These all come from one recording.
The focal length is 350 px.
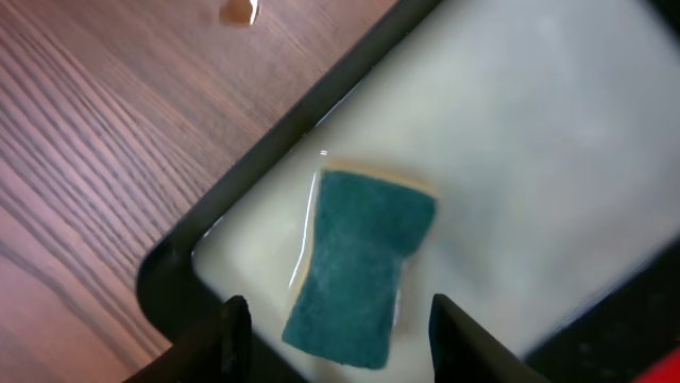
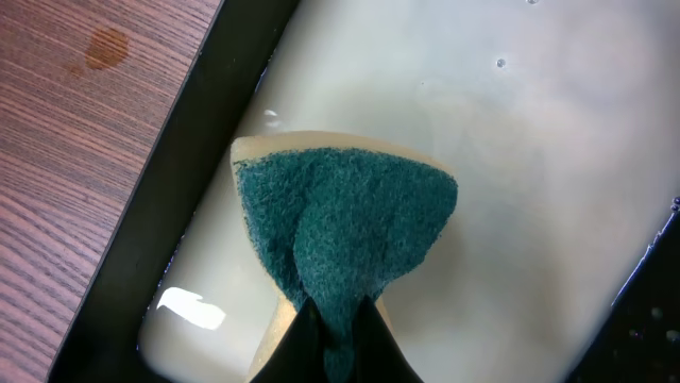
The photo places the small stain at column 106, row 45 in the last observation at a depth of 143 mm.
